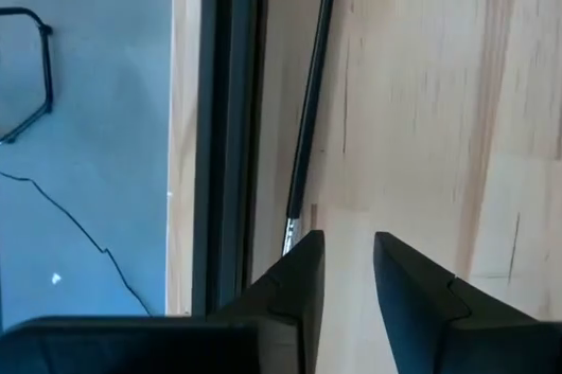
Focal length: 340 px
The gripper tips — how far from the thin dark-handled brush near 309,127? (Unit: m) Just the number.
0.057

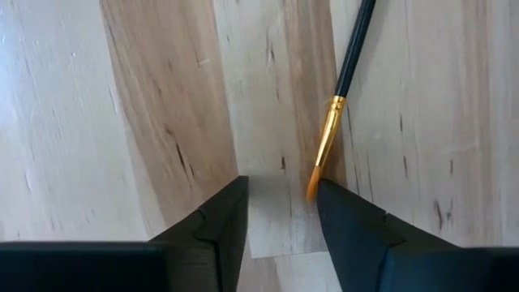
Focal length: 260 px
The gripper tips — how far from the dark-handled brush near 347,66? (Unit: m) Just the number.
0.055

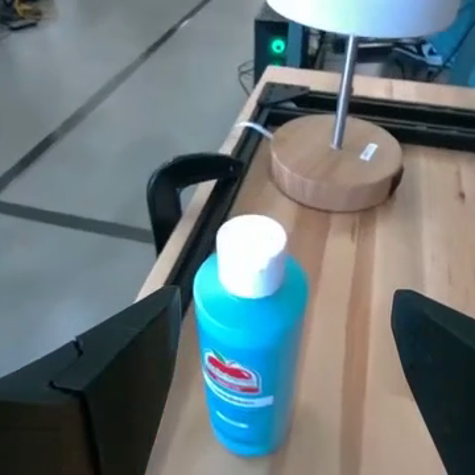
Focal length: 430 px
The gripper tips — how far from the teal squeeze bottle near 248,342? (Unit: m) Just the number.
0.068

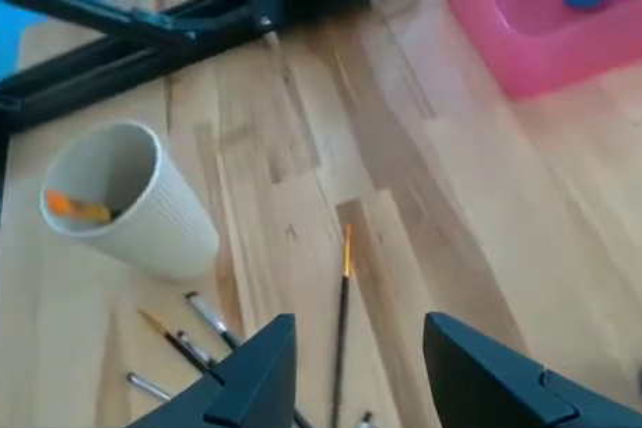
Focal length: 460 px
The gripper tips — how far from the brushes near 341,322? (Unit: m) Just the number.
0.202

